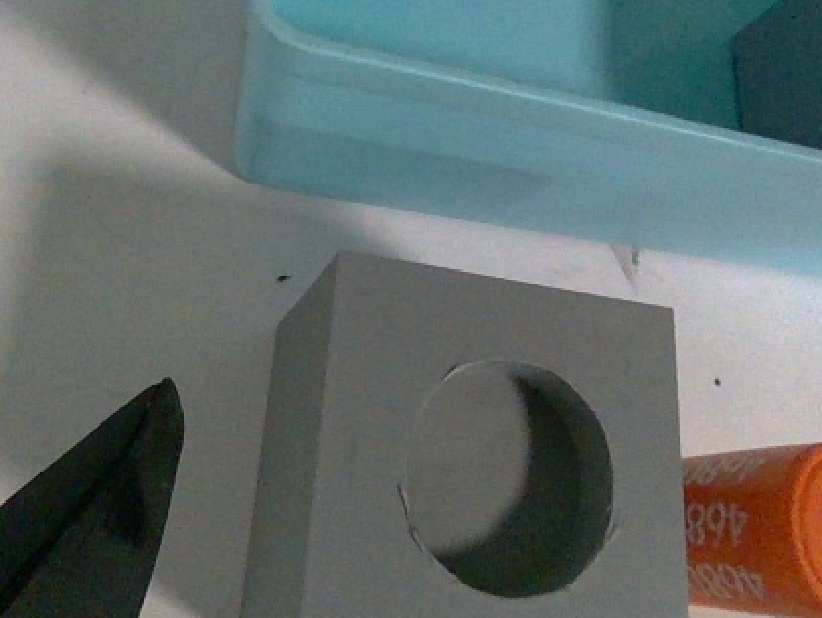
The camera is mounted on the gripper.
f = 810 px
<question>Once the image is turned upside down by a half-turn rotation, is the round-recess cube at 474,507 on the left or right of the orange cylinder at 780,537?
(A) right
(B) left</question>
<answer>A</answer>
<question>So that the arms' paths don't cross, which object should the right-hand arm in the image handle, the round-recess cube at 474,507 or the orange cylinder at 780,537?
(A) the round-recess cube
(B) the orange cylinder</question>
<answer>B</answer>
